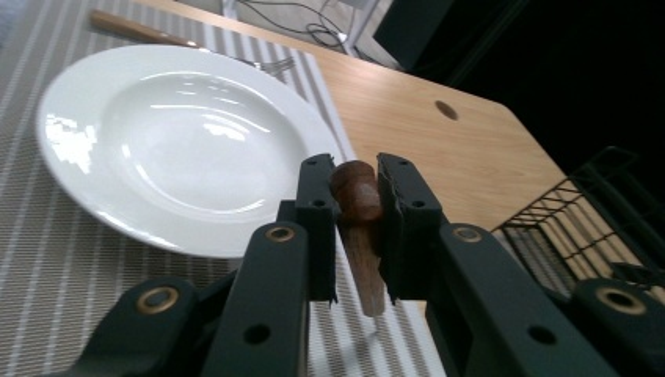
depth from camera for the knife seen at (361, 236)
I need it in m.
Roughly 0.094 meters
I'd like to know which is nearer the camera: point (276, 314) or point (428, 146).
Point (276, 314)
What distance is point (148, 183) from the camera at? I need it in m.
Roughly 0.236 meters
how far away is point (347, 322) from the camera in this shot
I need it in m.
Roughly 0.243 meters
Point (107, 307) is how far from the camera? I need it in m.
Roughly 0.184 meters
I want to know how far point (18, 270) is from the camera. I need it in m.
Roughly 0.177 meters
